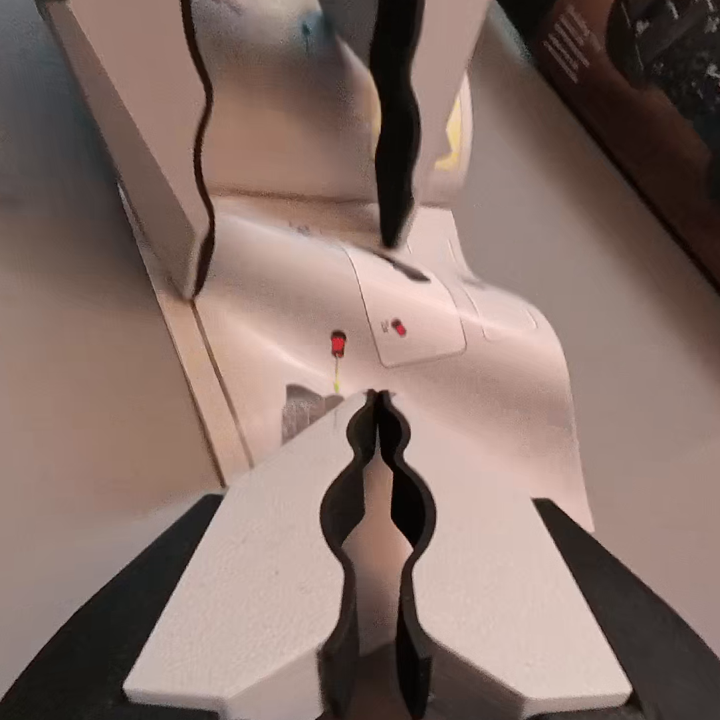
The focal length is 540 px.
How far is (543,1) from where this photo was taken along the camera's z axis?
0.729ft

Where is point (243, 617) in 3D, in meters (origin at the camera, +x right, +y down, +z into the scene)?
(-0.016, 0.036, 0.068)

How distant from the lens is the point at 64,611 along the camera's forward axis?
11.1cm

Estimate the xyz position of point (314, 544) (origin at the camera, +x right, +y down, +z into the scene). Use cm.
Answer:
(-0.7, 3.0, 8.1)

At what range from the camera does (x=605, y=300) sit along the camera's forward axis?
205mm

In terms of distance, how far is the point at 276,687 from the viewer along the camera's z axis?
6.1cm

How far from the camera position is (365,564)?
5.38 inches

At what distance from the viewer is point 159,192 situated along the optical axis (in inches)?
4.77

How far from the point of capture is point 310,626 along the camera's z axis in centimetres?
6.7

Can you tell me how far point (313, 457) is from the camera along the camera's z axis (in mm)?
103

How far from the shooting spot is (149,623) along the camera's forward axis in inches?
2.68

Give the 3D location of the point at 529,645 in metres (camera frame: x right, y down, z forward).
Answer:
(0.022, 0.037, 0.063)
